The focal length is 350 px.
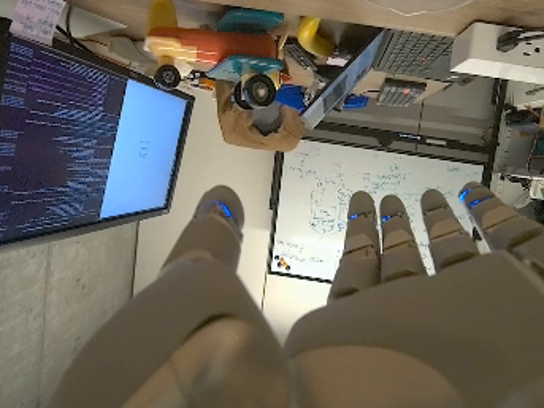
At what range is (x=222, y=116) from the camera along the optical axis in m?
1.77

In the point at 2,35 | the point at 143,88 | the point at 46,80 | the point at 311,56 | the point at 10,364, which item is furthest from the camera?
the point at 10,364

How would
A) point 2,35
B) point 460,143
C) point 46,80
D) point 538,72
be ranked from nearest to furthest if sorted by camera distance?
point 538,72 < point 2,35 < point 46,80 < point 460,143

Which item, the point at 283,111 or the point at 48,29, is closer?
the point at 48,29

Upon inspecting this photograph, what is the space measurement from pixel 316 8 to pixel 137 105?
2.011ft

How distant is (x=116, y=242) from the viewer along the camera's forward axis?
2254 mm

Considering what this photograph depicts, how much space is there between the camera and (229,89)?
5.488 feet

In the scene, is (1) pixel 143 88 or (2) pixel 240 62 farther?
(1) pixel 143 88

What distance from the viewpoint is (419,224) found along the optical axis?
6.391 ft

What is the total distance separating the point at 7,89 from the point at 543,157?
2.33m

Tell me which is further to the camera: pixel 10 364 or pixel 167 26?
pixel 10 364

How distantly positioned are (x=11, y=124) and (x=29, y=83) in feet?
0.23

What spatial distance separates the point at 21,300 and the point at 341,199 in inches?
60.70

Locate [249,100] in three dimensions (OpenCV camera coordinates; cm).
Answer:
(-3.8, -18.4, 68.2)

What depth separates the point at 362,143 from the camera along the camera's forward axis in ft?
6.52

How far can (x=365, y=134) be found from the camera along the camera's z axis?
1983 mm

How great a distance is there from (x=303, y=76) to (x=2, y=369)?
1.58 metres

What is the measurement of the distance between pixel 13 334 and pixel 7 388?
20.4 cm

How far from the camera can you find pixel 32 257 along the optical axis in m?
1.64

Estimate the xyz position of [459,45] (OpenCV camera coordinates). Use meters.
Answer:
(0.262, -0.203, 0.452)

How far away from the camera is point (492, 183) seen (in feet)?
6.12

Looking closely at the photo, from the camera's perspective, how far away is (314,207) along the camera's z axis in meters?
2.07

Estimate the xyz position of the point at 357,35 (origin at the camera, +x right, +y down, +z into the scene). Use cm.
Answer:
(16.9, -30.1, 65.5)
